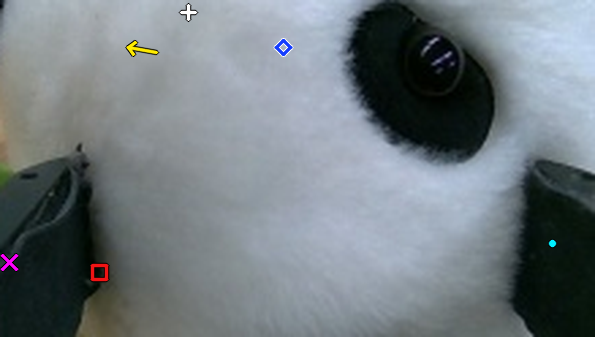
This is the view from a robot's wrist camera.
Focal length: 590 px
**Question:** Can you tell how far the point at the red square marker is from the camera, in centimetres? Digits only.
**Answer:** 9.5

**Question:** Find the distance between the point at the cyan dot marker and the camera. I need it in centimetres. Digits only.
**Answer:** 8.3

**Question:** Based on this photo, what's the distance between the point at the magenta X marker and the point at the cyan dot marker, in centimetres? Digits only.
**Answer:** 7.0

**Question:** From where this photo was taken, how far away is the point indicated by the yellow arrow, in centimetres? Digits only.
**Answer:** 10.0

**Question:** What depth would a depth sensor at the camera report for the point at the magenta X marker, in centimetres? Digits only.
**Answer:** 6.4

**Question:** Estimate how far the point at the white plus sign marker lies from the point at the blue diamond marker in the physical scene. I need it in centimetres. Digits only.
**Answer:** 1.7

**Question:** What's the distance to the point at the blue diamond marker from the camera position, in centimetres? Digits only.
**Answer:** 9.3

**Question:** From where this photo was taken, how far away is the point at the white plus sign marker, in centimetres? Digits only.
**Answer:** 9.6

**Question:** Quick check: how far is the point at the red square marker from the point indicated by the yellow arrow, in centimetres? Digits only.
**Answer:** 3.9

